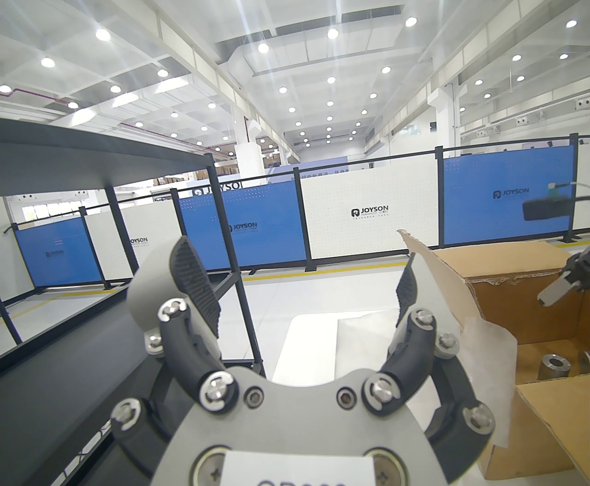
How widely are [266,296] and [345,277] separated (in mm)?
829

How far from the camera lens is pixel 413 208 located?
2295 mm

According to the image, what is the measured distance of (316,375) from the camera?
0.437 meters

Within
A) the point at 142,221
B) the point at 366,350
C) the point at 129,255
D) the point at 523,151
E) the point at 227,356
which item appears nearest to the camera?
the point at 366,350

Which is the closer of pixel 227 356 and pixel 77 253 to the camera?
pixel 227 356

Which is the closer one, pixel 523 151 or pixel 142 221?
pixel 523 151

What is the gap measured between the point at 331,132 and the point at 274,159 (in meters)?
1.690

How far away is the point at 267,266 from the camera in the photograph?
2682 mm

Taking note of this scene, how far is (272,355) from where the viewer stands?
4.281 ft

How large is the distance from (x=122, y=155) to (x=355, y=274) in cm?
222.1

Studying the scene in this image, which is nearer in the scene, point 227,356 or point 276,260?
point 227,356

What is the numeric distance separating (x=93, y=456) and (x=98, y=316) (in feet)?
1.152

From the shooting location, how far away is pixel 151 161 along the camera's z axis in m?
0.432

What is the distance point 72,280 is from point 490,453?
168.98 inches

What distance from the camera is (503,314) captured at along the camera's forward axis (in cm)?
41.0

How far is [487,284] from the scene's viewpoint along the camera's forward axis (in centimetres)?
40.2

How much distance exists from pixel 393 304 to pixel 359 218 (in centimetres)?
102.5

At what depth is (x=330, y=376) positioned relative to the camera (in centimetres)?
43.1

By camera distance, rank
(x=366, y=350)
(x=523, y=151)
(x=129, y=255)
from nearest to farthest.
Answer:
(x=366, y=350) → (x=129, y=255) → (x=523, y=151)

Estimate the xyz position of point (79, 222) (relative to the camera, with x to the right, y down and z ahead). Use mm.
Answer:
(-2761, -264, 2592)

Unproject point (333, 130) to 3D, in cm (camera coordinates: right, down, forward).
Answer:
(85.1, -298.8, 579.9)

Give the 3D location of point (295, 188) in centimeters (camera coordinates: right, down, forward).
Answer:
(-5.8, -59.2, 237.7)

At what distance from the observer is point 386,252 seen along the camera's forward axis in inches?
97.62
